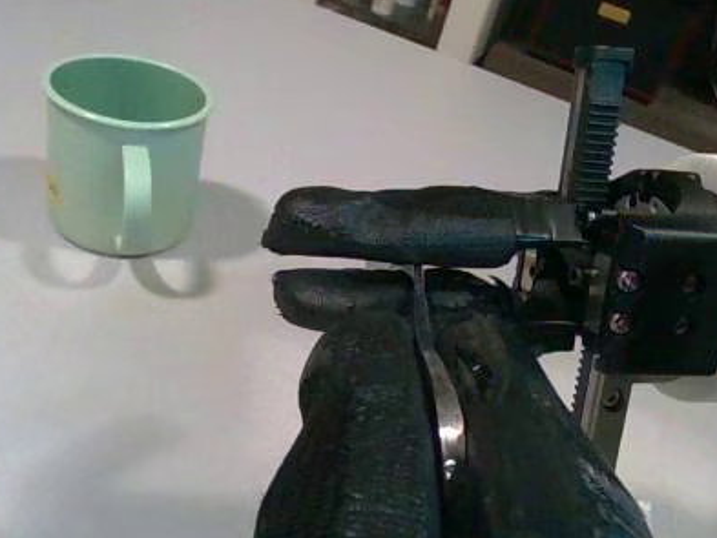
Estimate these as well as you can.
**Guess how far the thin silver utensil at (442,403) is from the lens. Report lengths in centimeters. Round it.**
7 centimeters

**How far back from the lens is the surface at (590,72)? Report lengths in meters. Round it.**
0.17 meters

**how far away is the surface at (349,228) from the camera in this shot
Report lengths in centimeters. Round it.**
15 centimeters

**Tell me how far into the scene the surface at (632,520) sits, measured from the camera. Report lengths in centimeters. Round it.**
6 centimeters

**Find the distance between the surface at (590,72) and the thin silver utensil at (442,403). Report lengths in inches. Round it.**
5 inches

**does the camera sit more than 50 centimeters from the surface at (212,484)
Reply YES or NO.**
NO

